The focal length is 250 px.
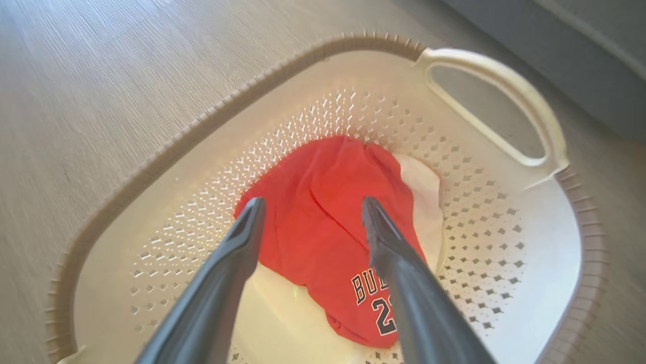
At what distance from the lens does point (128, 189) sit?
0.141 m

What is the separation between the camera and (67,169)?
31.3 centimetres

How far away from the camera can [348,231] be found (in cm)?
23.5

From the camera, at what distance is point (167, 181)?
0.518 feet

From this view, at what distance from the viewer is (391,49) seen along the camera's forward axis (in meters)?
0.164

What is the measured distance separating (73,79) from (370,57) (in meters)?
0.448

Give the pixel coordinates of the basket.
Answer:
(505, 91)

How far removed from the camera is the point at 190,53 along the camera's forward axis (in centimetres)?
36.2

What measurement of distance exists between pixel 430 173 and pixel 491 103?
0.189 m

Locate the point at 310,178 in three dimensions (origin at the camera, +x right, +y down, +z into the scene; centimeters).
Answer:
(-1.1, 0.4, 24.2)

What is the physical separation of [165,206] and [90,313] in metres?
0.077

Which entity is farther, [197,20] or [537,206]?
[197,20]

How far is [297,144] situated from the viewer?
23.8cm

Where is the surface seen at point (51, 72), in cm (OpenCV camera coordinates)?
(-41.8, -15.7, 35.9)

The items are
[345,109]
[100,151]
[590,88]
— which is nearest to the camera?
[345,109]

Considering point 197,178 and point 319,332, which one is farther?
point 319,332

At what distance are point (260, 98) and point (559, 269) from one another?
215 mm

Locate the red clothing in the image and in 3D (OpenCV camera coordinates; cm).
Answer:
(323, 223), at (0.2, 4.7, 24.0)

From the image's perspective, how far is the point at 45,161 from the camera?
0.317 metres
